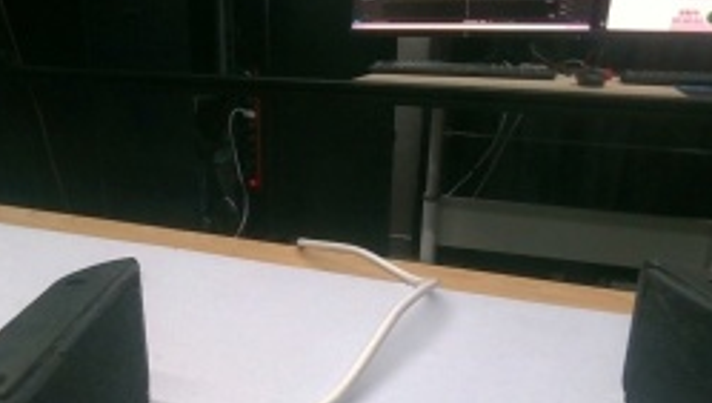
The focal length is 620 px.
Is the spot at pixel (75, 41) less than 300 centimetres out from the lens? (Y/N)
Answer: Y
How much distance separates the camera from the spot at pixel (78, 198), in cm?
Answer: about 167.0 centimetres
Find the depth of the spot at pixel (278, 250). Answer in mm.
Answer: about 587 millimetres
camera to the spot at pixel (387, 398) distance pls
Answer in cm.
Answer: about 31.8 centimetres
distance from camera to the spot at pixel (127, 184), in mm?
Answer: about 1725 millimetres
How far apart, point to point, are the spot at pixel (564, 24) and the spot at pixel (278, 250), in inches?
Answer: about 51.9 inches
